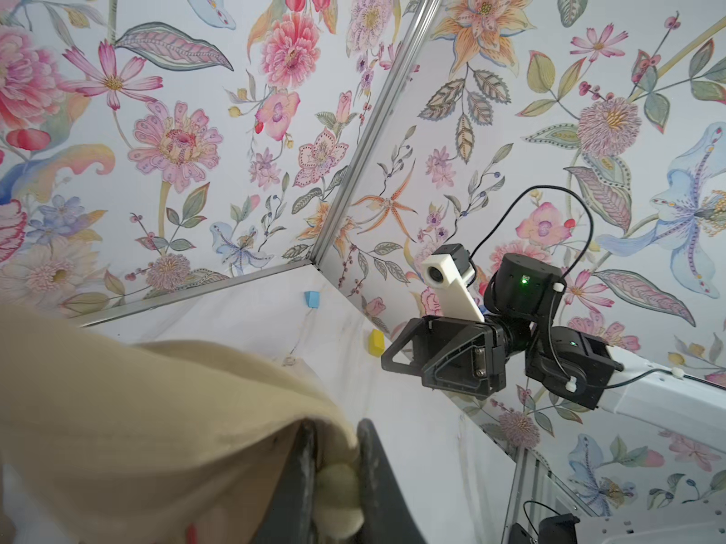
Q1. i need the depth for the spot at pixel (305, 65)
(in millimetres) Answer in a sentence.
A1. The depth of the spot at pixel (305, 65) is 577 millimetres.

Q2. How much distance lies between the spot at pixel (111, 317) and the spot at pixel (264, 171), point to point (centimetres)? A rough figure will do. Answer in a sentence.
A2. Between the spot at pixel (111, 317) and the spot at pixel (264, 171), the distance is 40 centimetres.

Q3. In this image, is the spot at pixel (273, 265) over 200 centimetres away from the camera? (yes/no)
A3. No.

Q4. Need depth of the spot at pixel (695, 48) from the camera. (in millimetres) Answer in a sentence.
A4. From the lens, the spot at pixel (695, 48) is about 535 millimetres away.

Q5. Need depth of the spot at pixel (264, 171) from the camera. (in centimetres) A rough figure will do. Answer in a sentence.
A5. The distance between the lens and the spot at pixel (264, 171) is 66 centimetres.

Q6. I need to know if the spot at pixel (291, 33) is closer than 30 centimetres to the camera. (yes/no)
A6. No.

